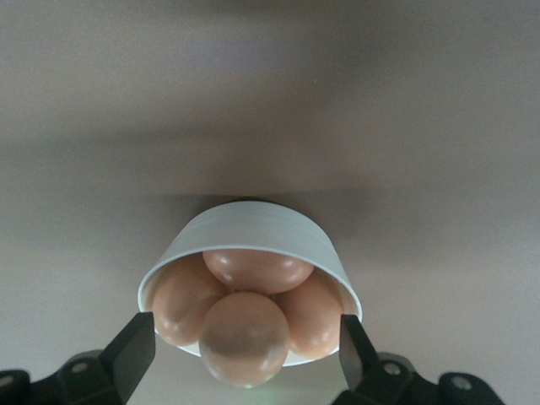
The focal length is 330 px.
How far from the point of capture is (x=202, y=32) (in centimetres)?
12.6

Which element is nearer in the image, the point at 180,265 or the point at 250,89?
the point at 250,89

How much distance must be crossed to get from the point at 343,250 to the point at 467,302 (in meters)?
0.111

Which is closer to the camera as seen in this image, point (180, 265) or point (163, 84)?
point (163, 84)

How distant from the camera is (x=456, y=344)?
27.6 centimetres

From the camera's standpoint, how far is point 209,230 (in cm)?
15.1

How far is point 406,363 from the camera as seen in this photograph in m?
0.110

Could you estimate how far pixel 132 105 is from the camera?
0.147 metres

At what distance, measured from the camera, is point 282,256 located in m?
0.148

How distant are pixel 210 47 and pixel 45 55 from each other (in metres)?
0.069

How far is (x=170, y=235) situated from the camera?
0.201m

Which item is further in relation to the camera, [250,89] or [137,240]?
[137,240]

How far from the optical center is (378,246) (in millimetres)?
200

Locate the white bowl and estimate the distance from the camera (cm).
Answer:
(253, 228), 15.0 cm

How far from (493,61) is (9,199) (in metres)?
0.253

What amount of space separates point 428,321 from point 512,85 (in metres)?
0.188

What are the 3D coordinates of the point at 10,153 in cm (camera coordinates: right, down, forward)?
(-13.5, -2.6, 16.7)

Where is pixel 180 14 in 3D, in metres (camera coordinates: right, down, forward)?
(-0.035, -0.071, 0.122)
